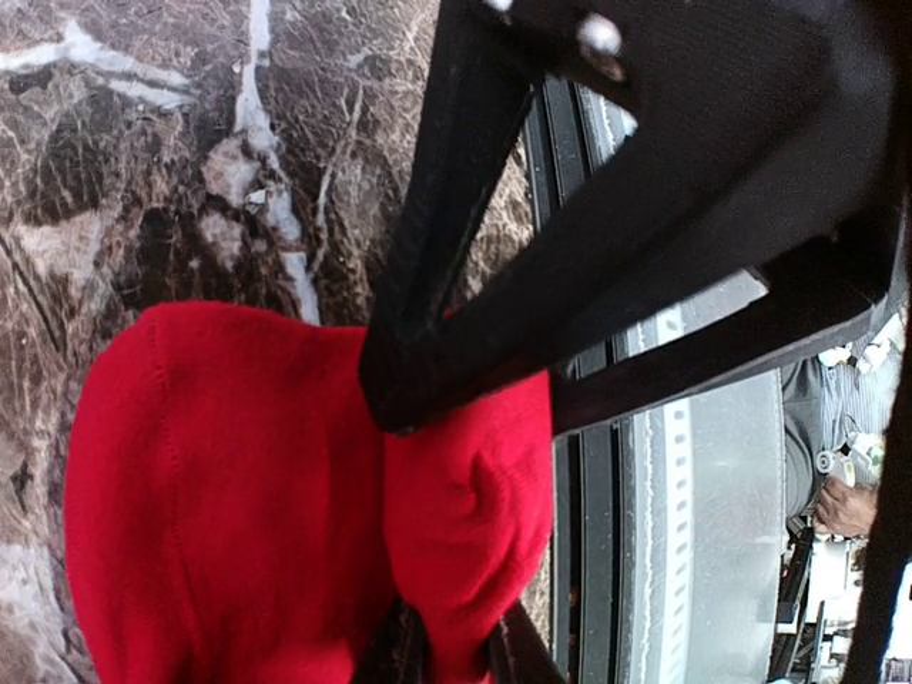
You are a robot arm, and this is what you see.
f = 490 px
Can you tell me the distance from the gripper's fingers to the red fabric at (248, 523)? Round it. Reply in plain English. roughly 5 centimetres
